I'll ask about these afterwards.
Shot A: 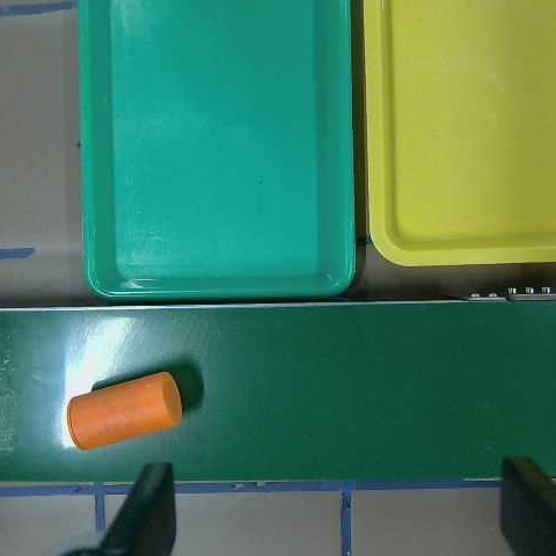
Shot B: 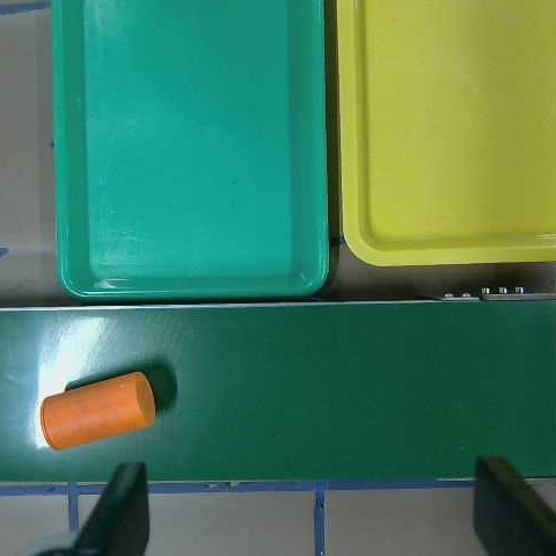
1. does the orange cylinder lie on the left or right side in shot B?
Left
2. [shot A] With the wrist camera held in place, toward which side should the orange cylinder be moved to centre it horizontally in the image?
Right
